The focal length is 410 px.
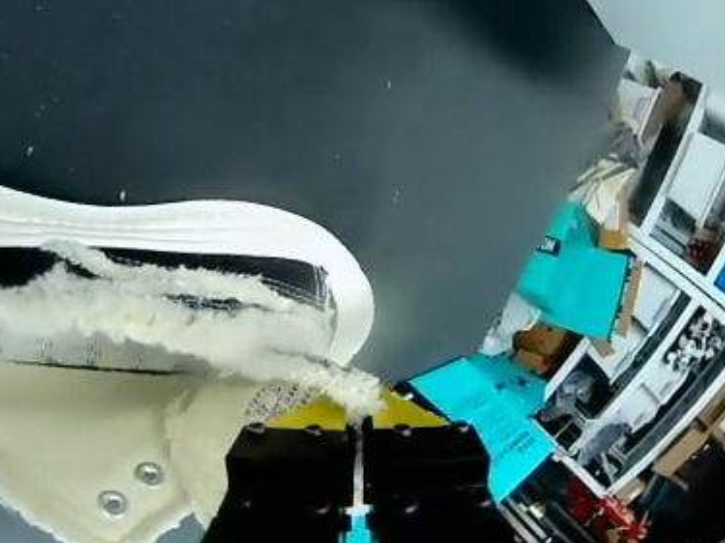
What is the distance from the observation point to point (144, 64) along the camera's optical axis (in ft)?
0.372

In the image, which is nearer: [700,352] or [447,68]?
[447,68]

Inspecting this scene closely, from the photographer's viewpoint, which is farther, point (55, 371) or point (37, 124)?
point (55, 371)

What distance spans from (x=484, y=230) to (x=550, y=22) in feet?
0.565

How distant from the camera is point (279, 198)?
0.186 m

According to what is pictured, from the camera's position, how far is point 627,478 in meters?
1.631

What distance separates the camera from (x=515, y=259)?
1.299 feet

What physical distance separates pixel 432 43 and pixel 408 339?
249mm

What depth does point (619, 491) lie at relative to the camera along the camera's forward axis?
1.653 metres

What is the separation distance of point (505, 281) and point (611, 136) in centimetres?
126.9

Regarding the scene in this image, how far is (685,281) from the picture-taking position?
1.456 m

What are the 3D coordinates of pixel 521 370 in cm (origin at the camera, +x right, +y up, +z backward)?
(86.3, -55.0, -206.7)

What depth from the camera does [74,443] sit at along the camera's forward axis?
0.114m

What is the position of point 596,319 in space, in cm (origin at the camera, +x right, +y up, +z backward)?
(96.1, -21.4, -147.3)

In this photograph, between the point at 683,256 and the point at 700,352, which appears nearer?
the point at 700,352

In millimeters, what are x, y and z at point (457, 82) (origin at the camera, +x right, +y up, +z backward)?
(53, 104, -204)

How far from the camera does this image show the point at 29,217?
0.335 ft

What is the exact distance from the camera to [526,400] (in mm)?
1907

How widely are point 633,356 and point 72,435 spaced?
2.192 m

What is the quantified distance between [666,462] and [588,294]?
103.9 cm

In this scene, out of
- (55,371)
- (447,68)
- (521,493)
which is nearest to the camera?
(55,371)

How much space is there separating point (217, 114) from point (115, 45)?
51 millimetres

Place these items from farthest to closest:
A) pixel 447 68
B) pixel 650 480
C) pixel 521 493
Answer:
pixel 521 493 > pixel 650 480 > pixel 447 68
